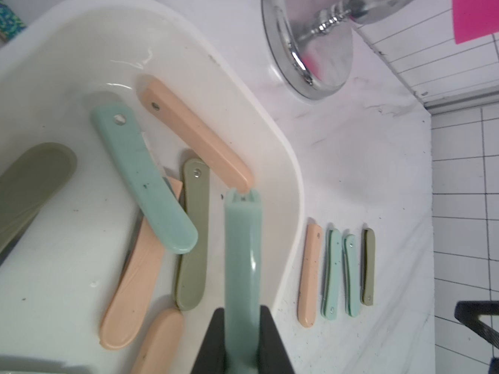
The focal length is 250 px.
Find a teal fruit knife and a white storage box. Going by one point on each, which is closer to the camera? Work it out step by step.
Teal fruit knife: pixel (243, 253), depth ~ 7.2 cm
White storage box: pixel (287, 183), depth ~ 17.4 cm
Comparison: 7.2 < 17.4
Answer: teal fruit knife
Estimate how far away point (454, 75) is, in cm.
55.1
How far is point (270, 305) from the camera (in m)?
0.151
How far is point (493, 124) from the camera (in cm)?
59.7
